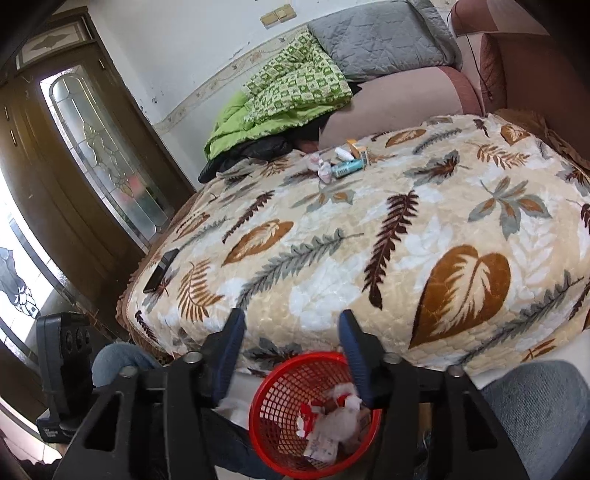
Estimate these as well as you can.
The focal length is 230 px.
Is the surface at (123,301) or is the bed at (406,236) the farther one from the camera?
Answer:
Between the surface at (123,301) and the bed at (406,236), the one lying at greater depth is the surface at (123,301).
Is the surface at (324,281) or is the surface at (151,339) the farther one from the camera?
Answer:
Between the surface at (324,281) and the surface at (151,339), the one lying at greater depth is the surface at (151,339).
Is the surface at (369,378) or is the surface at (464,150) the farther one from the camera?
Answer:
Between the surface at (369,378) and the surface at (464,150), the one lying at greater depth is the surface at (464,150).
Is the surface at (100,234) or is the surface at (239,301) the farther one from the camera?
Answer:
Between the surface at (100,234) and the surface at (239,301), the one lying at greater depth is the surface at (100,234).
